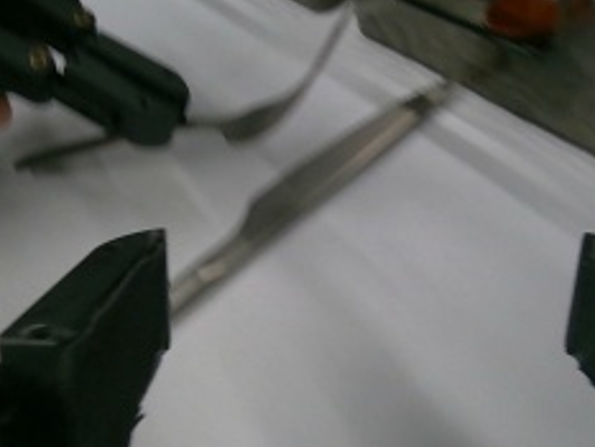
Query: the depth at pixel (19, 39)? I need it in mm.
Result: Looks like 192 mm.
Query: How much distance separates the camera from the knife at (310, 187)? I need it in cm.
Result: That's 21.0 cm.
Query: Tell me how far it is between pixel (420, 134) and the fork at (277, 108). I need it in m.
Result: That's roughly 0.070 m.
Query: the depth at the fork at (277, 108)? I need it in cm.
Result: Maybe 25.3 cm.
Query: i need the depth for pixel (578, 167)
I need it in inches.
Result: About 7.3 in from the camera.
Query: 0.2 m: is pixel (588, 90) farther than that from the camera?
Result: No
